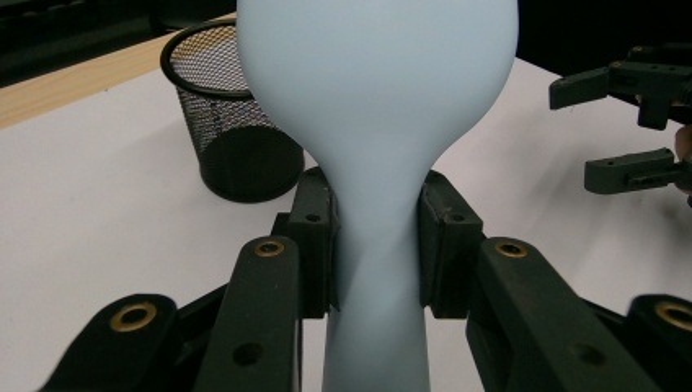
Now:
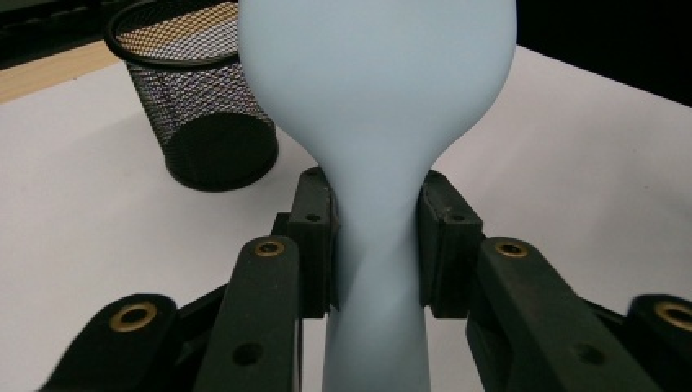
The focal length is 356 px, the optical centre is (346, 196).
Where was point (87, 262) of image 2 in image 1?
[135, 268]
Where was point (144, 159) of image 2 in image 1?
[179, 170]
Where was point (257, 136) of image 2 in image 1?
[285, 151]
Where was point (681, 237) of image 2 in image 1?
[675, 248]
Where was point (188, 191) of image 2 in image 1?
[224, 202]
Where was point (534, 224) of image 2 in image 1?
[540, 235]
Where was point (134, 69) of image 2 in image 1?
[185, 95]
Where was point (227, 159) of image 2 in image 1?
[260, 173]
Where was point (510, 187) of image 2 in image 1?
[518, 199]
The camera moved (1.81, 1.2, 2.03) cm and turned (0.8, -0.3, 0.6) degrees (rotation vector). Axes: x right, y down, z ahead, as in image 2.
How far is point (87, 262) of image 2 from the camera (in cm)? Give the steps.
In image 1: (135, 268)
Lens distortion: small
Corrected for the turn = (135, 268) rotated by (-0.8, 0.3, -0.6) degrees = (138, 275)
Parallax in x = 138 − 87 = 51 px
Pixels from centre = 138 − 346 = -208 px
Depth = (focal length × move right − pixels from centre × move ahead) / parallax = (356 × 1.81 − (-208) × 2.03) / 51 = (644.36 − (-422.24)) / 51 = 1066.6 / 51 = 20.9 cm
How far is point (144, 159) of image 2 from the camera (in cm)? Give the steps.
In image 1: (179, 170)
Lens distortion: small
Corrected for the turn = (179, 170) rotated by (-0.8, 0.3, -0.6) degrees = (181, 177)
Parallax in x = 181 − 144 = 37 px
Pixels from centre = 181 − 346 = -165 px
Depth = (focal length × move right − pixels from centre × move ahead) / parallax = (356 × 1.81 − (-165) × 2.03) / 37 = (644.36 − (-334.95)) / 37 = 979.31 / 37 = 26.5 cm
